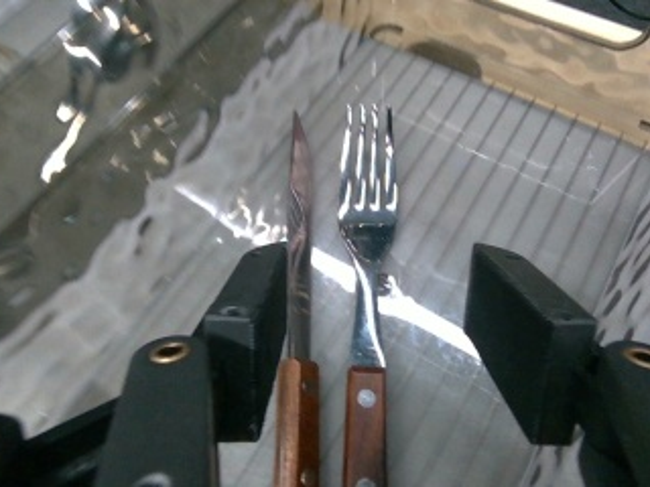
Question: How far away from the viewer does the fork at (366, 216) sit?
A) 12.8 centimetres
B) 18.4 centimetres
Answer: B

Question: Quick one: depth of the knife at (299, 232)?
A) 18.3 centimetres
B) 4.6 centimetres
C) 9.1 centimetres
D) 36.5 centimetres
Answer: A

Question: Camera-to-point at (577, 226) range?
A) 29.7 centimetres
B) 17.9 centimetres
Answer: B

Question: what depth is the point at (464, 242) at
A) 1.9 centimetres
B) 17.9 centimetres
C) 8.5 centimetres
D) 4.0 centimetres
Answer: B

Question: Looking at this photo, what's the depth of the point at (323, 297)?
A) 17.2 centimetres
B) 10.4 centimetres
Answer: A

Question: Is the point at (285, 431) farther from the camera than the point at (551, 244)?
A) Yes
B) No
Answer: B

